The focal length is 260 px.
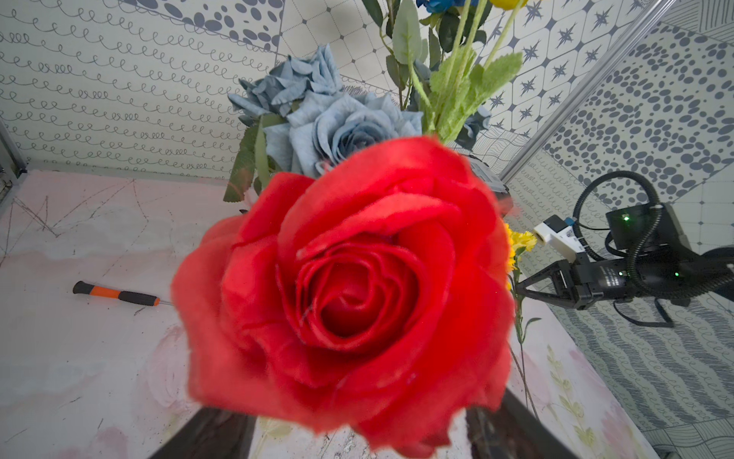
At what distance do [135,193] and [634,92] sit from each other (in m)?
1.134

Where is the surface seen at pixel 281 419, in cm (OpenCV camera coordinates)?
(-1.8, 4.1, 5.7)

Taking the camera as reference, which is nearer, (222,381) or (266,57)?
(222,381)

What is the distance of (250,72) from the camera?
1.486 ft

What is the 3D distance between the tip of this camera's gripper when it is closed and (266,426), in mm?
328

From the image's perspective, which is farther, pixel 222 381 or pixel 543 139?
pixel 543 139

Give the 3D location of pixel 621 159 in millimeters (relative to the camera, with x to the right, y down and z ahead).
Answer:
(665, -152, 659)

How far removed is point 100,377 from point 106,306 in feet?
0.282

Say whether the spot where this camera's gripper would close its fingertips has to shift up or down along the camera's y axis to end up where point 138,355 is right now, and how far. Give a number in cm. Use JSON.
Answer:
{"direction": "down", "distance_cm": 10.6}

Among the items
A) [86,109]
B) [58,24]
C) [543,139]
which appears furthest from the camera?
[543,139]

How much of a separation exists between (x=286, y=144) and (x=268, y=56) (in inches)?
15.46

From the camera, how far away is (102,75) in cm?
39.4

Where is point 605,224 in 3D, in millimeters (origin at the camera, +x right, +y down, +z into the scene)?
(647, 3, 681)

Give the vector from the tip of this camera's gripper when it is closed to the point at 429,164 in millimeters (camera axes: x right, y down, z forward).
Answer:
(16, -64, -34)

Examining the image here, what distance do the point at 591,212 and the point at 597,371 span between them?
406 millimetres

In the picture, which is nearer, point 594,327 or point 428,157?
point 428,157

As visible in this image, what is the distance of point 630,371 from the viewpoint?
640 millimetres

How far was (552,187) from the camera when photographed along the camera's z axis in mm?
798

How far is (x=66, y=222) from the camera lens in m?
0.388

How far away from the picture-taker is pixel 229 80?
17.80 inches

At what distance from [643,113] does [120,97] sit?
3.621 feet

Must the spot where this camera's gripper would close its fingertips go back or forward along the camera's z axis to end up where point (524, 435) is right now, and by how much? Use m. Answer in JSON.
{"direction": "back", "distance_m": 0.035}

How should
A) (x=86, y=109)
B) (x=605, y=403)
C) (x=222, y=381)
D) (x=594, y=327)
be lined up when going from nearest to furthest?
(x=222, y=381) → (x=86, y=109) → (x=605, y=403) → (x=594, y=327)

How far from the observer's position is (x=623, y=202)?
2.139 ft

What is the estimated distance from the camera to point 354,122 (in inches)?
5.50

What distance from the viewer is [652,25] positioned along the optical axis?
2.015 ft

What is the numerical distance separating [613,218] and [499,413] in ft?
1.615
